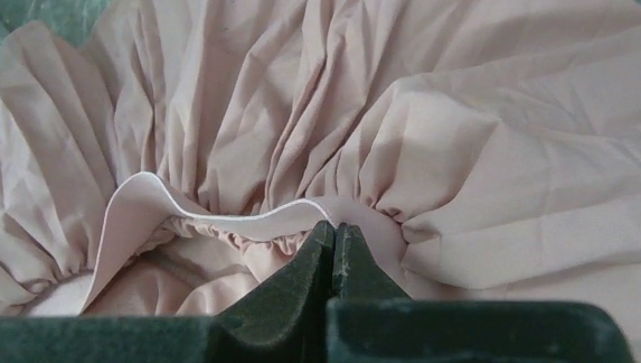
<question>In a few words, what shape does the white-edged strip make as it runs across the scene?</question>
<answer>A wavy, curving line</answer>
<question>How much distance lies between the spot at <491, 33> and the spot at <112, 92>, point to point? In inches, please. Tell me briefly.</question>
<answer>Best guess: 9.0 inches.</answer>
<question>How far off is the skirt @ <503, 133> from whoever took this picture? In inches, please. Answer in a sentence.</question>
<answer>It's about 7.0 inches away.</answer>
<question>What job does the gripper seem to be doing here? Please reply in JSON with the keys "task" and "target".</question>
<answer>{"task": "grasping or handling a garment by its band", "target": "pale pink gathered fabric"}</answer>
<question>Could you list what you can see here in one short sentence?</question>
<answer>I can see pale pink gathered fabric with a white-edged band, dark gripper fingers, and a bit of greenish surface in the corner.</answer>
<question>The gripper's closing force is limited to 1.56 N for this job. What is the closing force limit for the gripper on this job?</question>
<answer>1.56 N</answer>
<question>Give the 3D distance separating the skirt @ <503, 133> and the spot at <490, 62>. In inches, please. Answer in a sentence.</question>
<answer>The distance is about 1.9 inches.</answer>
